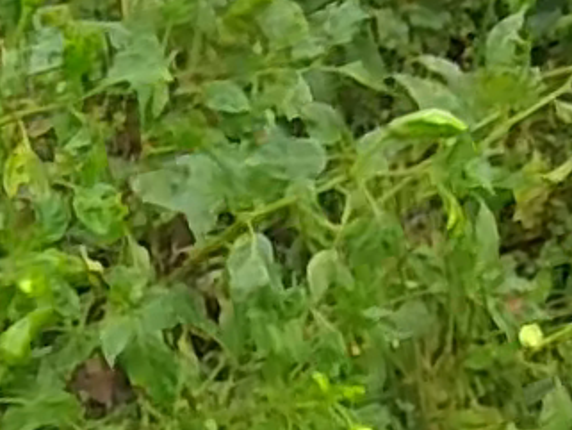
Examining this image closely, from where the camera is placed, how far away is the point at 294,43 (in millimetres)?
460

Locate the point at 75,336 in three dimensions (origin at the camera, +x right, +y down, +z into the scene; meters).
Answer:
(-0.089, 0.052, 0.454)

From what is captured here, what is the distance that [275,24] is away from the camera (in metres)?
0.460

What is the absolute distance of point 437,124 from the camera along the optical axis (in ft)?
1.193

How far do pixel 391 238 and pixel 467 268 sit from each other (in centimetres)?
23.4

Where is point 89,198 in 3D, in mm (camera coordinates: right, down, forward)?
(-67, -5, 364)

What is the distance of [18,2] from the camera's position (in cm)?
38.5

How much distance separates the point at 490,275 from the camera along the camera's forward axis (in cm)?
60.7

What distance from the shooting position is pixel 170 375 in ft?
1.484

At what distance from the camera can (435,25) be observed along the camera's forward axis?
79.3 centimetres

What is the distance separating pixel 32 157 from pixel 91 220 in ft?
0.103

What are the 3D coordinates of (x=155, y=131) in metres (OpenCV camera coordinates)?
(-0.055, -0.035, 0.453)

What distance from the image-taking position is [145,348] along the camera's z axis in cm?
44.5

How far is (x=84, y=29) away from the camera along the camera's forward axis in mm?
365

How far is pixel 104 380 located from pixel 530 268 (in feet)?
3.107

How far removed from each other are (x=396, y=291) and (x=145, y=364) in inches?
8.63
